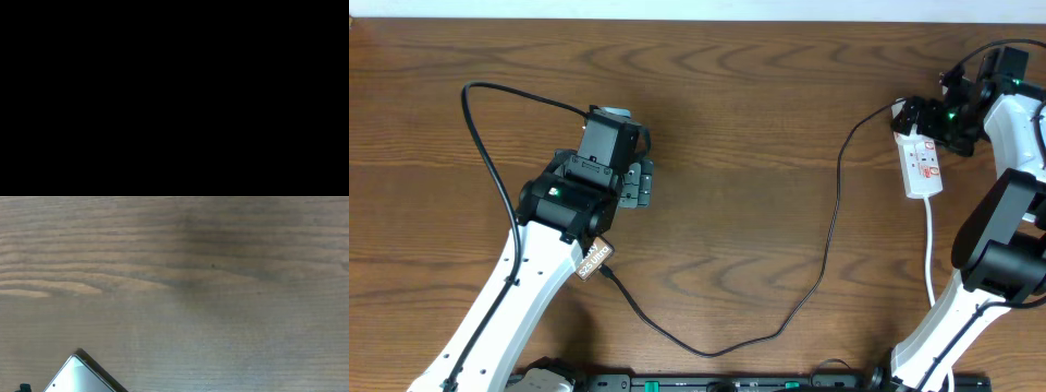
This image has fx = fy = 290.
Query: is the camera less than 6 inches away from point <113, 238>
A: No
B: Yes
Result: A: No
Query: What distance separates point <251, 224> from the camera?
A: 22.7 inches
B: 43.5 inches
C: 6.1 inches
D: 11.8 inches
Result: D: 11.8 inches
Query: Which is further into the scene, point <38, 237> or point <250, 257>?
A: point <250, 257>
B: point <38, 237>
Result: B: point <38, 237>
